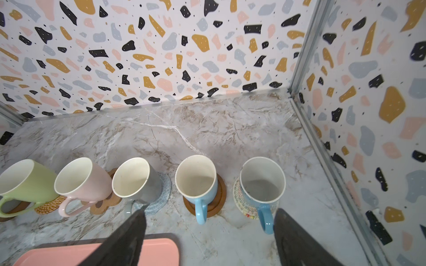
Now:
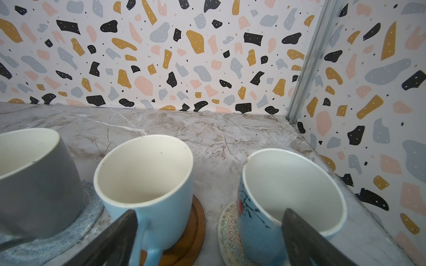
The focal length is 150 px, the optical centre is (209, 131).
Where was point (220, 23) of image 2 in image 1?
[221, 22]
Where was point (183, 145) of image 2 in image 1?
[209, 160]
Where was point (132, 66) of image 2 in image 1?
[152, 72]
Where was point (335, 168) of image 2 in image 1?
[321, 136]
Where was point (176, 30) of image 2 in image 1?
[183, 36]
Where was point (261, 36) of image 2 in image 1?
[260, 25]
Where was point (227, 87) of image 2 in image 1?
[234, 74]
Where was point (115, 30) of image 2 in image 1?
[133, 48]
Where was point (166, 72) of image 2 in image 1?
[180, 71]
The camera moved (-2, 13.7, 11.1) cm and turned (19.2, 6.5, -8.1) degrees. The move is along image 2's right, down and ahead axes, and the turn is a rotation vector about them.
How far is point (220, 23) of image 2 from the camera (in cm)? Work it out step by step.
In image 1: (221, 22)
Lens distortion: small, but non-square pixels can throw off triangulation
Depth: about 40.0 cm
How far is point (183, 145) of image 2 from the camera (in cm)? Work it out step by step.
In image 1: (209, 160)
Lens distortion: small
With the camera's turn undone = (209, 160) rotated by (-19.2, -6.5, 8.1) degrees = (182, 217)
Shift in y = 217 - 145 = 72 px
Pixels from centre = 217 - 131 = 86 px
Depth = (focal length * move down - pixels from centre * move ahead) / shift = (150 * 13.7 - 86 * 11.1) / 72 = (2055 - 954.6) / 72 = 1100.4 / 72 = 15.3 cm
